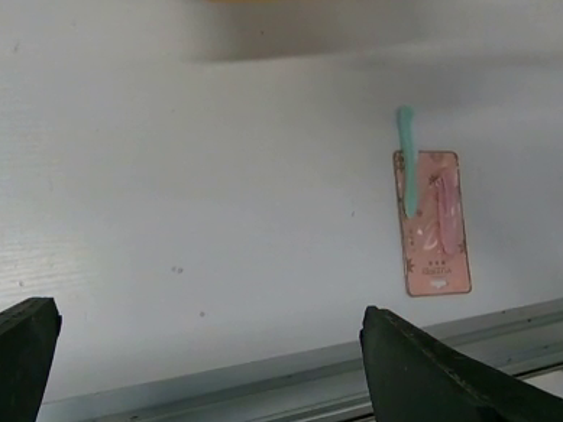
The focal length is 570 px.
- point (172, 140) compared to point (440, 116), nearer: Point (172, 140).
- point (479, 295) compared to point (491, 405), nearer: Point (491, 405).
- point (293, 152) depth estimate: 0.501 m.
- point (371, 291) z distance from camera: 0.507 m.
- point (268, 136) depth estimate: 0.495 m.
